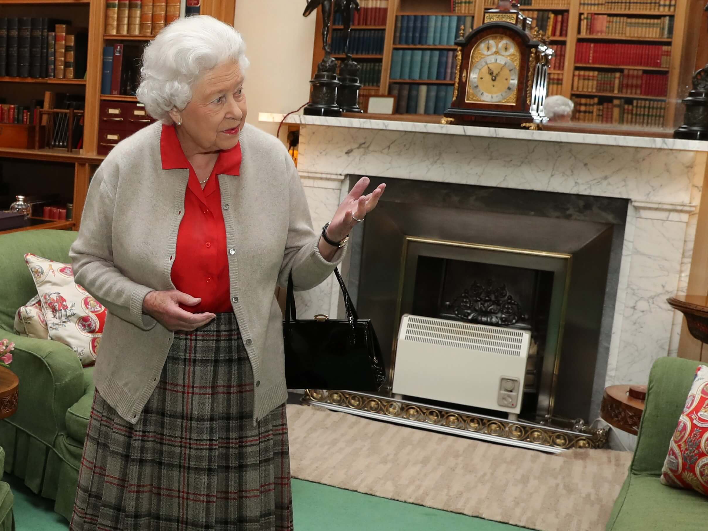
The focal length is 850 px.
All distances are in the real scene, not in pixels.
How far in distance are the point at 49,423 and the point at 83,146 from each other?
218 centimetres

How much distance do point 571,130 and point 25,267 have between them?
223 cm

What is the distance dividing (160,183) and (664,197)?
2.56 m

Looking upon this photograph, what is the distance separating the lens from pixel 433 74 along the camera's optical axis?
3771 millimetres

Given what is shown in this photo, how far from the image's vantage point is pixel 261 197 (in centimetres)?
162

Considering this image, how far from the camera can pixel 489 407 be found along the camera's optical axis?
382cm

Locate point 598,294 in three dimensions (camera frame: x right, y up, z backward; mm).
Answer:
(1078, -128, -3765)

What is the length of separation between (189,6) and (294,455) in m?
2.25

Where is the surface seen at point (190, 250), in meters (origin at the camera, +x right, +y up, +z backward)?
(-0.30, 0.03, -1.57)

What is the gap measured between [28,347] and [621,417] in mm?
2007

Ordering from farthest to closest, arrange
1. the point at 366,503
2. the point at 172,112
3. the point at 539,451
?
the point at 539,451, the point at 366,503, the point at 172,112

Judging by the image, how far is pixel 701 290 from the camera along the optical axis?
3.62m

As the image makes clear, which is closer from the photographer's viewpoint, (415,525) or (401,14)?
(415,525)

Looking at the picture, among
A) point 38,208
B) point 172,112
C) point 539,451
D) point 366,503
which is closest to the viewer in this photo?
point 172,112

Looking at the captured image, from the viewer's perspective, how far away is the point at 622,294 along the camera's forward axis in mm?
3656

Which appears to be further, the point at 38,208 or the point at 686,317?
the point at 38,208

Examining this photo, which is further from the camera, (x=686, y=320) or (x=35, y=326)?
(x=686, y=320)

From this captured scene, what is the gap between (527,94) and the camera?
141 inches

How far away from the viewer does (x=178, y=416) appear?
1.61 meters

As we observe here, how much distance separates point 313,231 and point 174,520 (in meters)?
0.62

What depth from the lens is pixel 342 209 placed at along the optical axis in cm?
157

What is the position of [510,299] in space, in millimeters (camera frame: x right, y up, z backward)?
(744, -160, -4060)

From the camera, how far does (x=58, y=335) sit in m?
2.75
